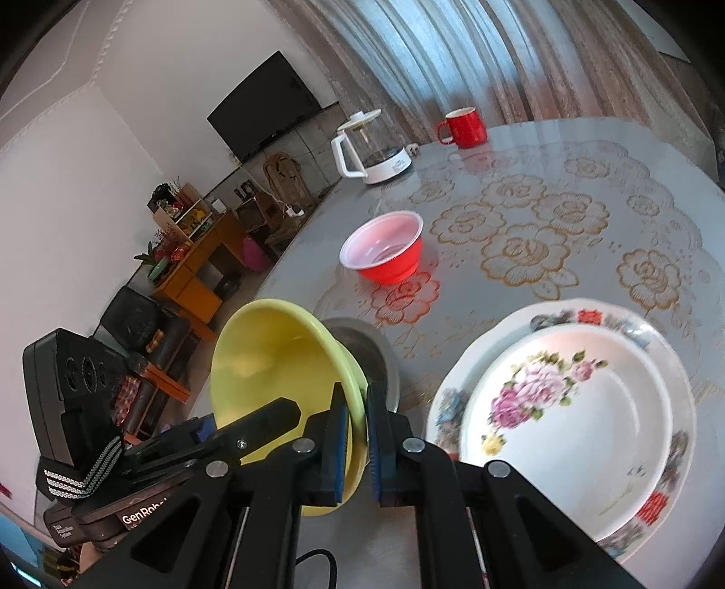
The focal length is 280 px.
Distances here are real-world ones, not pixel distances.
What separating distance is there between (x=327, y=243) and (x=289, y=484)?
0.498 metres

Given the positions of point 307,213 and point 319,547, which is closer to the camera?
point 319,547

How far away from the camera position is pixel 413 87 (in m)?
1.237

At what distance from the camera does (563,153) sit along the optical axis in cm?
34.2

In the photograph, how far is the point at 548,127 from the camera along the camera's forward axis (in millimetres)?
427

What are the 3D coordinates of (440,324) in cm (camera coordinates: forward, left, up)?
(27.0, -8.3, -0.8)

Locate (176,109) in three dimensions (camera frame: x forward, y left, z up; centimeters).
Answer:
(171.1, 178.2, 203.9)

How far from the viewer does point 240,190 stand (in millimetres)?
2428

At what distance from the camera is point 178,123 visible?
1859 millimetres

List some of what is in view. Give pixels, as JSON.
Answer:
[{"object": "round table", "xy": [589, 190]}]

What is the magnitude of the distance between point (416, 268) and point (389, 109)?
66.53 inches

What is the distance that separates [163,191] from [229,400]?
337.5cm

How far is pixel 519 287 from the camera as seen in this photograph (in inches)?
9.67

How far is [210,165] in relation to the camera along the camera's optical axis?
89.34 inches

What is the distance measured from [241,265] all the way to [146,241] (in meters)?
1.213

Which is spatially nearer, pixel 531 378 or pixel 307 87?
pixel 531 378

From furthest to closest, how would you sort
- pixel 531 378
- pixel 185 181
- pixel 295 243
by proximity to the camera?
pixel 185 181 → pixel 295 243 → pixel 531 378

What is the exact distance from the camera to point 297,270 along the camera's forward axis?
514 mm
